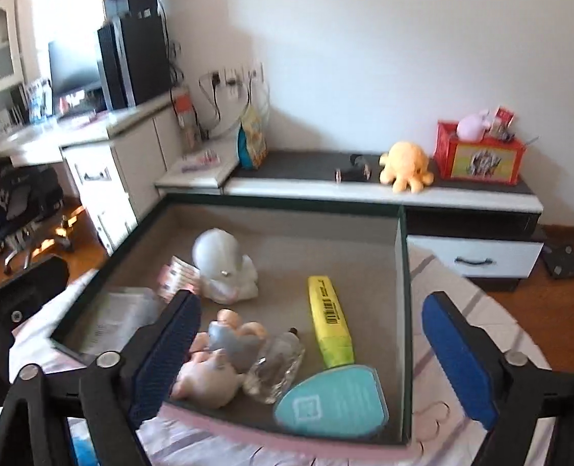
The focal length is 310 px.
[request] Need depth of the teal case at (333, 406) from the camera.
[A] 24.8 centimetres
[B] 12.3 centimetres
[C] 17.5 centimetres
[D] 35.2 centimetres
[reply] C
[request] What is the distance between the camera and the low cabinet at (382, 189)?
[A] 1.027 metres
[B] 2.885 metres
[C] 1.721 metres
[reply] A
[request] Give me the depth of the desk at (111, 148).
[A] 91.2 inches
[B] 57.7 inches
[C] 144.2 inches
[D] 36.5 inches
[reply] D
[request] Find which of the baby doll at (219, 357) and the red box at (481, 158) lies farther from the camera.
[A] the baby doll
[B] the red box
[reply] B
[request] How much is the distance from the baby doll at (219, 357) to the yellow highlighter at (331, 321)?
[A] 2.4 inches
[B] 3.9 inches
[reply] B
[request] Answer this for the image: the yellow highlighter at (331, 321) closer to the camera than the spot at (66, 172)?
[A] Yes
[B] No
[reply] A
